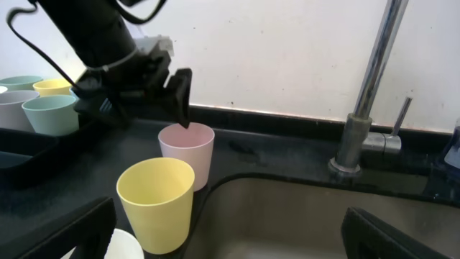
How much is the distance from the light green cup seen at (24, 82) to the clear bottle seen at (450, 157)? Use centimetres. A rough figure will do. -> Around 87 centimeters
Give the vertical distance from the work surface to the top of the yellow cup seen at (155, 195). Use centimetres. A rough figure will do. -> Around 8 centimeters
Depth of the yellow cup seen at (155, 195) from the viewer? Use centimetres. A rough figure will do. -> Around 28 centimeters
